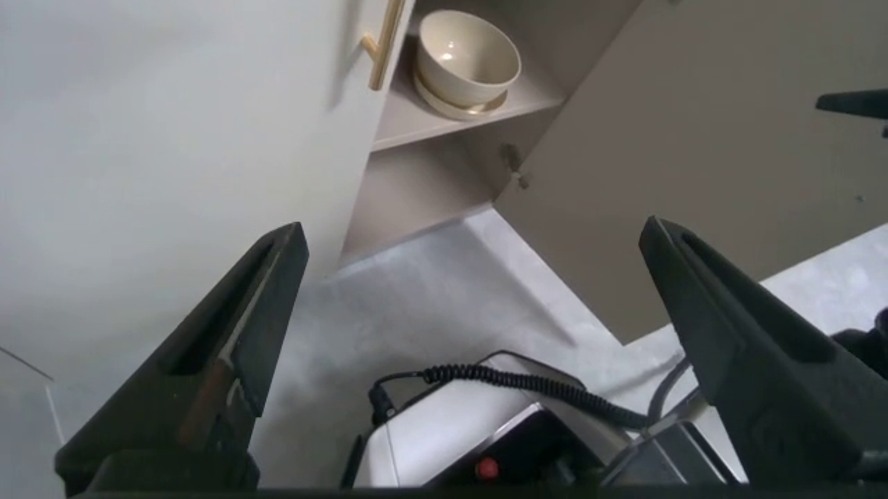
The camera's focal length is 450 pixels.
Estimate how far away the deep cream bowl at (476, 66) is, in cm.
62.2
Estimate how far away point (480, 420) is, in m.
0.614
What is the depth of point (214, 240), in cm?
51.1
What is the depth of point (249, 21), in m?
0.307
